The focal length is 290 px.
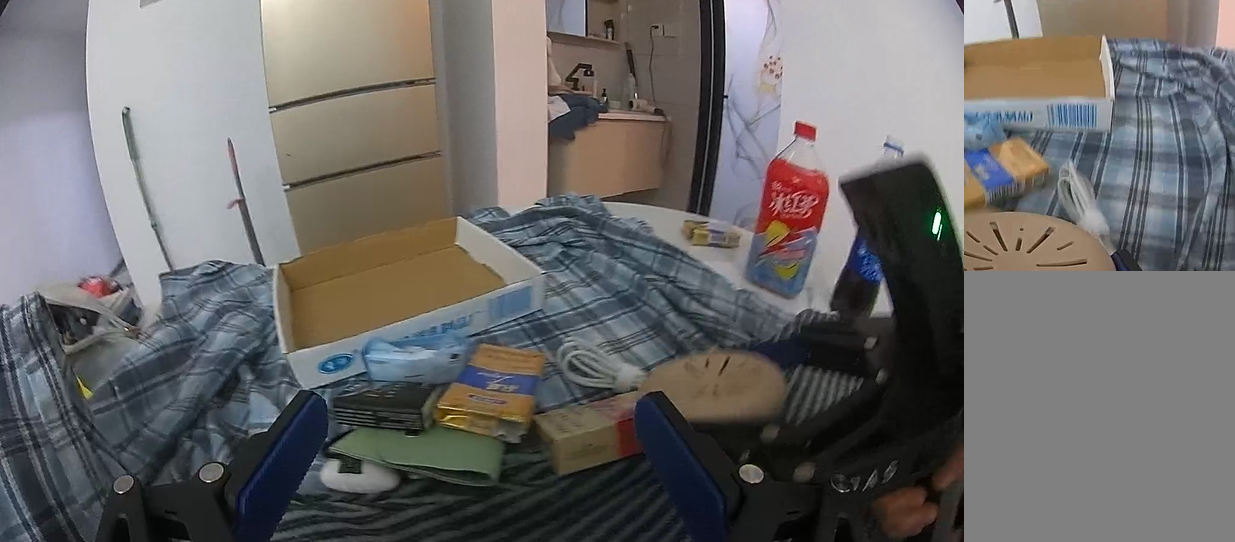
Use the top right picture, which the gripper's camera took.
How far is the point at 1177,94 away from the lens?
1.172 feet

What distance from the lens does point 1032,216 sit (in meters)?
0.12

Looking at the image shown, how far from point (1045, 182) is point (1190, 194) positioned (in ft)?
0.42

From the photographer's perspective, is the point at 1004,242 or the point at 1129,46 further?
the point at 1129,46

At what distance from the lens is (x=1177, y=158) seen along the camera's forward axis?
27.7 centimetres

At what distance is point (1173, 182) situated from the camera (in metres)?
0.25

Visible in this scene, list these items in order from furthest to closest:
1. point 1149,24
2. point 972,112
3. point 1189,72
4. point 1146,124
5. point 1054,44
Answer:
point 1149,24 → point 1054,44 → point 1189,72 → point 1146,124 → point 972,112

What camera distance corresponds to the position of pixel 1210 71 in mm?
345

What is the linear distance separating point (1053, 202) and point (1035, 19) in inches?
62.96

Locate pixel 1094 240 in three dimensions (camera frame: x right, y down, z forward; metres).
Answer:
(-0.001, 0.041, 0.110)

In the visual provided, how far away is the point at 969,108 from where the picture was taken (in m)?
0.27

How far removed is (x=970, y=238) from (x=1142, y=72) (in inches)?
14.20

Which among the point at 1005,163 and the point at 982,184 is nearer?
the point at 982,184

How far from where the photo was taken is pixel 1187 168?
26.6 centimetres

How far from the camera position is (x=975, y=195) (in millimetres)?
189

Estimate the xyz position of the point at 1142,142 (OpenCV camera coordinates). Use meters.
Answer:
(0.045, 0.006, 0.295)

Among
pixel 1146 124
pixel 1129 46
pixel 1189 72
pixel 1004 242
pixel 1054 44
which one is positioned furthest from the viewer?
pixel 1129 46

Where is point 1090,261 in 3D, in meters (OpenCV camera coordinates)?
(-0.002, 0.046, 0.099)

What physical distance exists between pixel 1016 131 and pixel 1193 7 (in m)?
1.50

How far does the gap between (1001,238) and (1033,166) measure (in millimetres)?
129

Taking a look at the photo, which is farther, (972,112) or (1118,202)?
(972,112)

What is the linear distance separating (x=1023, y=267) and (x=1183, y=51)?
38.7 centimetres

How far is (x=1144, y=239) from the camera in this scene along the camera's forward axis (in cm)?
20.5
